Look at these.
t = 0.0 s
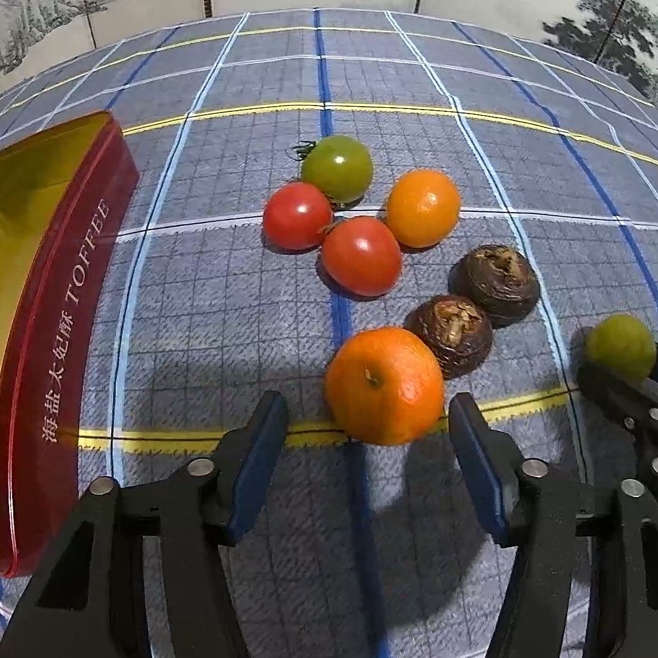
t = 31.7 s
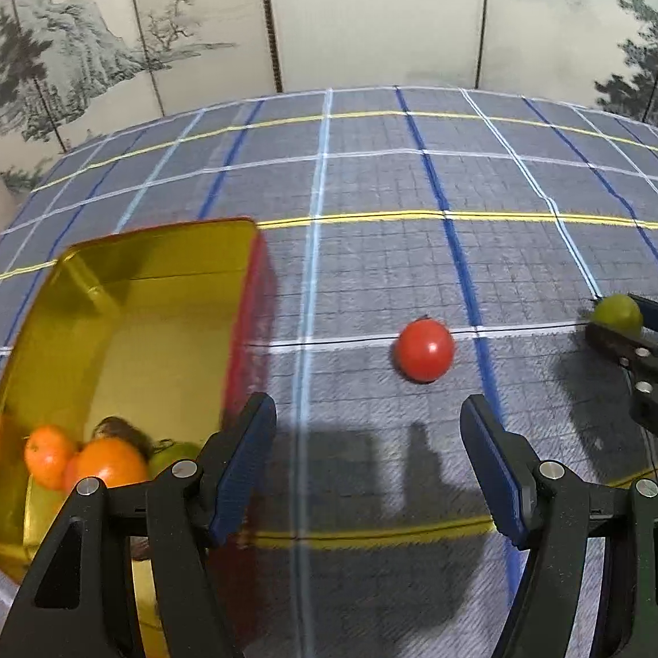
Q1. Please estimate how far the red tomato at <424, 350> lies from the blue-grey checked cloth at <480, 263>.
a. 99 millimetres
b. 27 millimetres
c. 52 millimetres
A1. a. 99 millimetres

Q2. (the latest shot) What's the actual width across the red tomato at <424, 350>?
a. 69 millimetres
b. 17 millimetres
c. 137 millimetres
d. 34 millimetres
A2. d. 34 millimetres

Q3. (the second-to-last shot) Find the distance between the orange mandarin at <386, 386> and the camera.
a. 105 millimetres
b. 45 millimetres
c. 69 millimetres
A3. a. 105 millimetres

